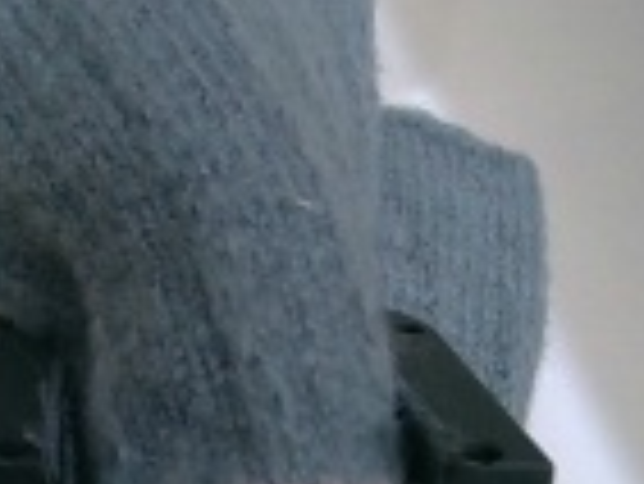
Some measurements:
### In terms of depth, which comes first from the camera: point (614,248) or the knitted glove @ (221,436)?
knitted glove @ (221,436)

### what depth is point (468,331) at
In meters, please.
0.131

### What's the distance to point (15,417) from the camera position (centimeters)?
7.8

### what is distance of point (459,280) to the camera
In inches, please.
5.3

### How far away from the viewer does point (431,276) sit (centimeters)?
13.1

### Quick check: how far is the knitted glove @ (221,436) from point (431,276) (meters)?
0.058

